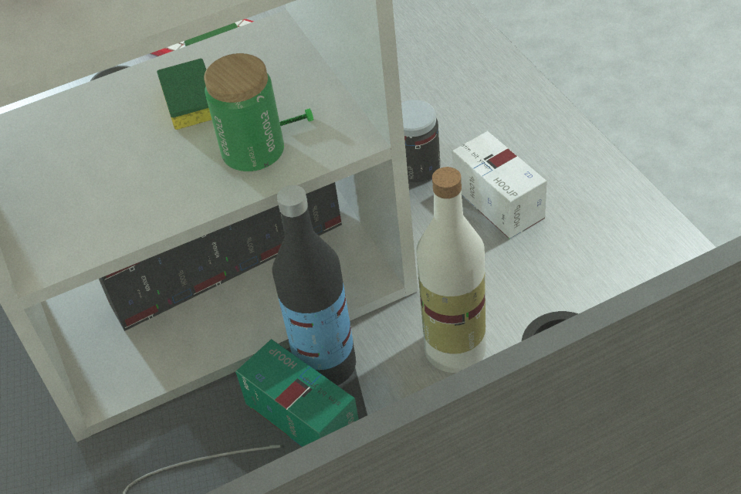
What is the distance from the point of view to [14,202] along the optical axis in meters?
1.212

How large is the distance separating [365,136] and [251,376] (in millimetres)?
307

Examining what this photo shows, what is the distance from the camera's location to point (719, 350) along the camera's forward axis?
3.041ft

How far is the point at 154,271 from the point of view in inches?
53.35

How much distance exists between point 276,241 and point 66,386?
1.084ft

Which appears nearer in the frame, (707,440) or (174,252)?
(707,440)

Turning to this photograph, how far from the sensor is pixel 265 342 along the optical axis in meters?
1.366

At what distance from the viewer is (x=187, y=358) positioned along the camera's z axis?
4.461ft

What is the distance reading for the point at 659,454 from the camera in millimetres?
1017

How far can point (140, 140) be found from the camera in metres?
1.261

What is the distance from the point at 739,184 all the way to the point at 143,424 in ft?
6.132

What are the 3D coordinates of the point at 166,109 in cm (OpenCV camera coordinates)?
(-24.1, -16.2, 129.3)

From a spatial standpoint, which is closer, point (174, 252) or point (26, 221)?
point (26, 221)

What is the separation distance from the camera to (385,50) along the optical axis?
1118 millimetres

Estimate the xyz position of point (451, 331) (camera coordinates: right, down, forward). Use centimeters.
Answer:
(9.5, 9.8, 127.1)

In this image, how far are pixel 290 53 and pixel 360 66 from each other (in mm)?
171

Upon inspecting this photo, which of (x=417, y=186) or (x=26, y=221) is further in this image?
(x=417, y=186)
